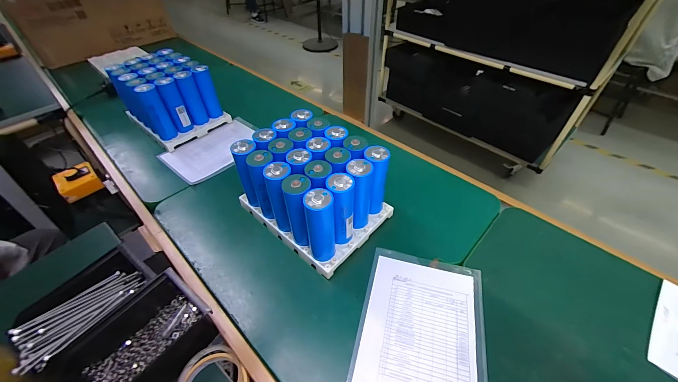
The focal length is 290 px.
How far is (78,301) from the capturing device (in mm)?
437

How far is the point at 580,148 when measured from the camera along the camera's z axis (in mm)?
2074

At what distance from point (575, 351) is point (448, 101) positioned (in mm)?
1871

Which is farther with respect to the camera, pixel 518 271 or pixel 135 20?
pixel 135 20

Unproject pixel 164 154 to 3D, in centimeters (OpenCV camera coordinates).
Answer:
(-39.7, -8.2, 65.1)

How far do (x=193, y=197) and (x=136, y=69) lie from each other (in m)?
0.346

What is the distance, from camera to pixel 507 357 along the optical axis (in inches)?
14.62

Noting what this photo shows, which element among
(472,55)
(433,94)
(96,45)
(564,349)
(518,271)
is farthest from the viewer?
(433,94)

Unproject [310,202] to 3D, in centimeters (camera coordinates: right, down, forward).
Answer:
(-3.6, 1.5, 36.7)

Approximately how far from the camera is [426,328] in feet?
1.302

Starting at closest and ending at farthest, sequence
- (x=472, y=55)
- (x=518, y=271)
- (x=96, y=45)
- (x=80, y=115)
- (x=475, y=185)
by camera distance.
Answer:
(x=518, y=271) → (x=475, y=185) → (x=80, y=115) → (x=96, y=45) → (x=472, y=55)

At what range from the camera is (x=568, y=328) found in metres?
0.392

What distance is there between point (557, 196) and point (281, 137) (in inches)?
102.05

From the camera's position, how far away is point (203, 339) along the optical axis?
0.413 metres

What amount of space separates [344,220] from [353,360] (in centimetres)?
18.6

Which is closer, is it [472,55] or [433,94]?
[472,55]

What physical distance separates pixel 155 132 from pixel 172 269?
403 millimetres

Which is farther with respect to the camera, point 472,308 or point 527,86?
point 527,86

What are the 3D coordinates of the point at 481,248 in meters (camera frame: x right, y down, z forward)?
(0.242, 0.098, 0.486)

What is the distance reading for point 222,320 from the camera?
1.302 ft

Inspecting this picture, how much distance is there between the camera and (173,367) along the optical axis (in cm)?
38.4

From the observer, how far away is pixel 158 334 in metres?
0.428

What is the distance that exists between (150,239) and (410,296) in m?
0.460
